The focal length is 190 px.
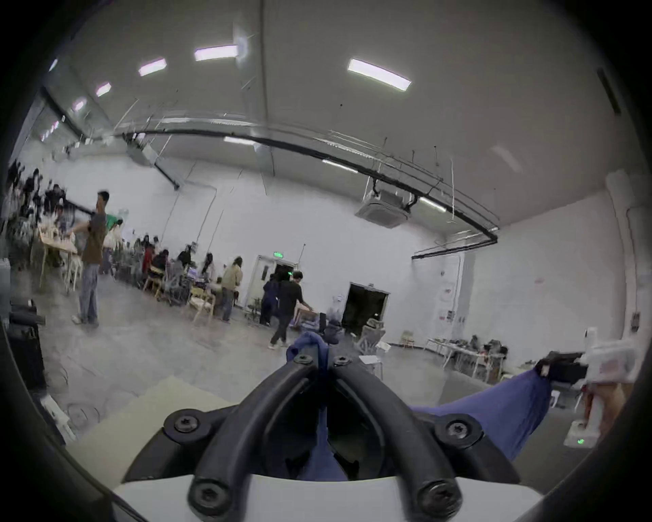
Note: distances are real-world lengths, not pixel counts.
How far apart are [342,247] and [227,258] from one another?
430.5cm

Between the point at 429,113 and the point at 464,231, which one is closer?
the point at 429,113

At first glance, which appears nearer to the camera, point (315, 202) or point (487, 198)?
point (487, 198)

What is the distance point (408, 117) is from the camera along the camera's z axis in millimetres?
3260

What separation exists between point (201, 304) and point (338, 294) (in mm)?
4665

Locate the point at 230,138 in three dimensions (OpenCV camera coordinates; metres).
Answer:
(-1.913, -2.476, 3.040)

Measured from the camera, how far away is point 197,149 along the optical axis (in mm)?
5876

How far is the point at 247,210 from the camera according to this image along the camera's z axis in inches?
268.90

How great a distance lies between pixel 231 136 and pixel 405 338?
8.44 meters

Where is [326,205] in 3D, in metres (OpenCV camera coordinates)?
(-0.001, -2.214, 7.344)

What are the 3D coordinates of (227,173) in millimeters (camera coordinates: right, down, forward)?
(-4122, -3695, 6849)

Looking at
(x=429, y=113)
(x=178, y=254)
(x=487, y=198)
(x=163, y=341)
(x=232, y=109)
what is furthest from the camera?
(x=178, y=254)

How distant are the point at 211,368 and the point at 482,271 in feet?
28.72

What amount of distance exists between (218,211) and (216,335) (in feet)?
17.06

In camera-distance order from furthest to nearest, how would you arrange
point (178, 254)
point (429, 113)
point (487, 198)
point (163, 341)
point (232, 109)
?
point (178, 254), point (487, 198), point (232, 109), point (429, 113), point (163, 341)

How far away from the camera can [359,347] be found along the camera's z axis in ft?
12.44

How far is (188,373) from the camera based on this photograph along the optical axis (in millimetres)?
1650

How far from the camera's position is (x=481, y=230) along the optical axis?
3.66 m

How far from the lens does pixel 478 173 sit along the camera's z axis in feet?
12.64

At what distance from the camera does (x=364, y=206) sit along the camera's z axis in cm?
392.4

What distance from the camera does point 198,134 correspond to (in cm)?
288.7

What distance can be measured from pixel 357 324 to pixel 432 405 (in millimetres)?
4728
